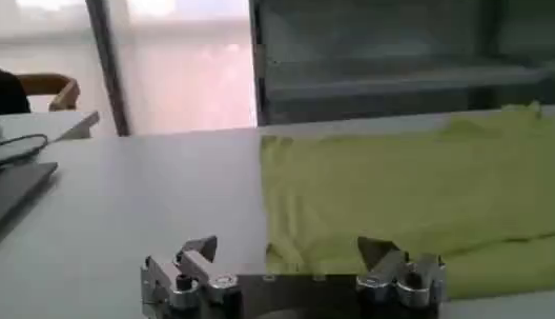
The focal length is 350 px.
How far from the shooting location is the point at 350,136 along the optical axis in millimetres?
497

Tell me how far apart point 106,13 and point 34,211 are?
1.451 metres

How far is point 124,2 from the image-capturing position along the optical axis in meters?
1.495

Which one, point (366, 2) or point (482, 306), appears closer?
point (482, 306)

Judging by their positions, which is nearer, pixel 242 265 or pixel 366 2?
pixel 242 265

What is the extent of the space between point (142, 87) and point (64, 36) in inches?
16.05

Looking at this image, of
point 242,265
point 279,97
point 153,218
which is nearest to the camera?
point 242,265

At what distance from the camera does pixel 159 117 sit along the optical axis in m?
1.701

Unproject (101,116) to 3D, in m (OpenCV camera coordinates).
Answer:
(-0.881, -0.215, 1.699)

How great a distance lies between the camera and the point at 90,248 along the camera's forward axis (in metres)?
0.289

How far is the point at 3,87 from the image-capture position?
1364 millimetres

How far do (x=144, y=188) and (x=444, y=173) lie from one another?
1.090 feet

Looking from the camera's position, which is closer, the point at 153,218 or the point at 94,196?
the point at 153,218

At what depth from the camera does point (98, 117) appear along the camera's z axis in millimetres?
718

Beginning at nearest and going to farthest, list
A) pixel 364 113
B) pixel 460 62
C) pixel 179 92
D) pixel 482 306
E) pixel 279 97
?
pixel 482 306
pixel 279 97
pixel 460 62
pixel 364 113
pixel 179 92

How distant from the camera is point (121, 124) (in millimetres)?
1694

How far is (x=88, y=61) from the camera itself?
1597mm

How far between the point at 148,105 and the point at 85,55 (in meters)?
0.361

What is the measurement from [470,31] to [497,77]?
0.407 metres

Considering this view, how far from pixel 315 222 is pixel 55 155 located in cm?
40.7

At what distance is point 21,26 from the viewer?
152.6 cm

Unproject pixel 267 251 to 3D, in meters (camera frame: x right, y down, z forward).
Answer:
(-0.008, 0.073, 0.277)

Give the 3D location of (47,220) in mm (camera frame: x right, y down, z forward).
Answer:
(-227, 60, 334)
